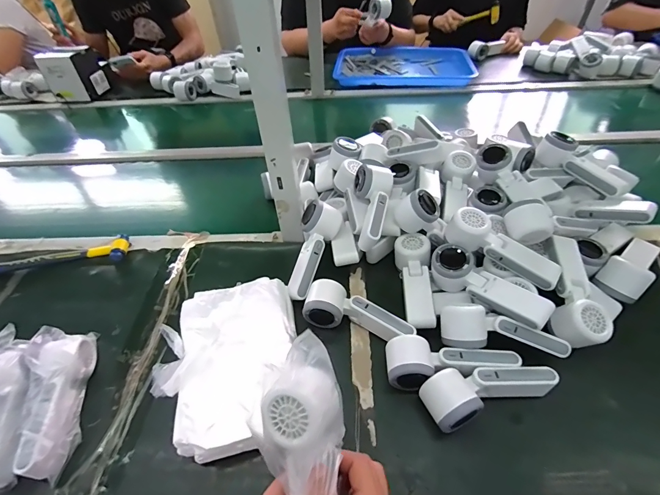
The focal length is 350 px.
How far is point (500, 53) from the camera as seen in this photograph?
52.27 inches

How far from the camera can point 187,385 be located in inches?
17.12

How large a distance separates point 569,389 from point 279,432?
0.37 m

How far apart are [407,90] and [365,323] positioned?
3.050 ft

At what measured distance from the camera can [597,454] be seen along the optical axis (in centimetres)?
40.6

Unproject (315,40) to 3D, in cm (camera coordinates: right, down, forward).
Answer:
(-4.3, -61.3, 102.6)

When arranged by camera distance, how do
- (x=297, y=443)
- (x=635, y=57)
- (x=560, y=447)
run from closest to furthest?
(x=297, y=443), (x=560, y=447), (x=635, y=57)

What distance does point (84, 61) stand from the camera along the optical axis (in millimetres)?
1140

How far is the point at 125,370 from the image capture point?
507 millimetres

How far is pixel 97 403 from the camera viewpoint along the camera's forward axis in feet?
1.54

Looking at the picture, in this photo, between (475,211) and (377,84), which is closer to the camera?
(475,211)

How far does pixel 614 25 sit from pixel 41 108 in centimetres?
219.9

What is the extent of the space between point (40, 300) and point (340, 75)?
1050 mm

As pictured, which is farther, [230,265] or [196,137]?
[196,137]

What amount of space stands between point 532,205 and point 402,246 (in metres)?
0.20

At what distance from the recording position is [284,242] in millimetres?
646

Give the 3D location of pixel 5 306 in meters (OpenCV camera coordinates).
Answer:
(-0.558, 0.101, 0.595)

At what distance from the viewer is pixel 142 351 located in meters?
0.52

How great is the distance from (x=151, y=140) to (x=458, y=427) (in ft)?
5.10

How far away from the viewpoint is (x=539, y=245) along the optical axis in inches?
21.81

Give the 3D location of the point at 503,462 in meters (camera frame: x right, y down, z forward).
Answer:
(0.198, 0.246, 0.396)

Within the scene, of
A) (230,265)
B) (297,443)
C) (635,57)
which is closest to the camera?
(297,443)

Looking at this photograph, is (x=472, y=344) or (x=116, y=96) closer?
(x=472, y=344)
